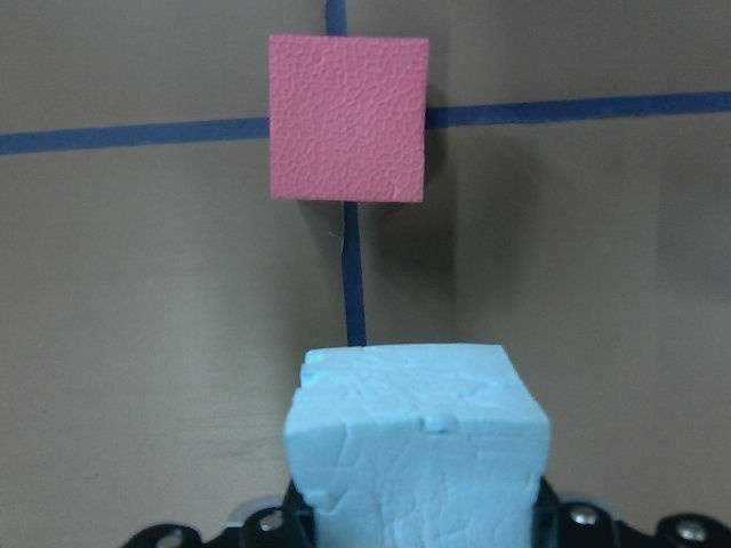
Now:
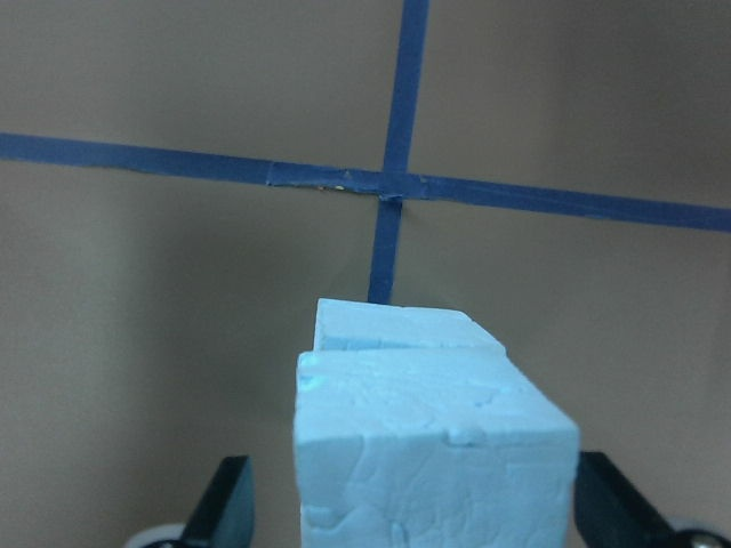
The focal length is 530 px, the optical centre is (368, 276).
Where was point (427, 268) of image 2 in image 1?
out of view
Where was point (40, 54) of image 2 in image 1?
[555, 35]
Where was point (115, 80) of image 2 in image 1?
[614, 46]
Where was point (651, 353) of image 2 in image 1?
out of view
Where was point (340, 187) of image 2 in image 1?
out of view
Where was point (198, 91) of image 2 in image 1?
[678, 44]
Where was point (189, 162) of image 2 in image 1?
[673, 103]
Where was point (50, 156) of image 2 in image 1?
[566, 116]
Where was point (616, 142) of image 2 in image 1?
out of view
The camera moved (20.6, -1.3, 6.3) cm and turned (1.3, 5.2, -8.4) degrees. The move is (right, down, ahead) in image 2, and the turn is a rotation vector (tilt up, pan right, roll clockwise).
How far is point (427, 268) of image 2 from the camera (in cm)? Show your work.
Same point in image 1: out of view, so can't triangulate
Depth by eye: about 22.1 cm
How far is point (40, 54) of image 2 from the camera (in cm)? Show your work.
Same point in image 1: (555, 35)
Lens distortion: small
With the camera's turn undone = (555, 35) rotated by (-1.3, -5.2, 8.4) degrees = (532, 81)
Disparity in x = 532 - 40 = 492 px
Pixels from centre = 532 - 368 = 164 px
Depth = (focal length * move right - pixels from centre * move ahead) / disparity = (530 * 20.6 - 164 * 6.3) / 492 = (10918 - 1033.2) / 492 = 9884.8 / 492 = 20.1 cm
